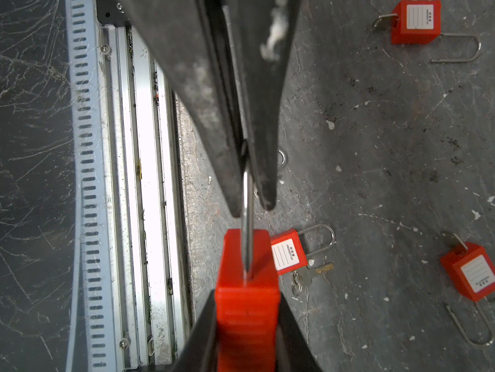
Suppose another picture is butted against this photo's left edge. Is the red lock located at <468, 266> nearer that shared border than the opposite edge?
no
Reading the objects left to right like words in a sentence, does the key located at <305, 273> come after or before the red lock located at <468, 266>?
before
